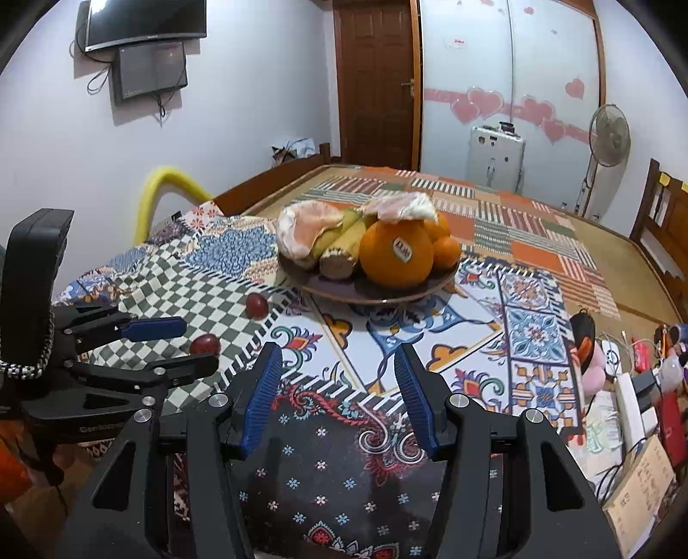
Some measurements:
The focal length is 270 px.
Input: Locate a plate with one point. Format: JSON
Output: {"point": [379, 293]}
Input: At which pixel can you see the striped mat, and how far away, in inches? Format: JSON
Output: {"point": [533, 224], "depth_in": 31}
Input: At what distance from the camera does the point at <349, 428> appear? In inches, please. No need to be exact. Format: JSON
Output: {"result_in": 6}
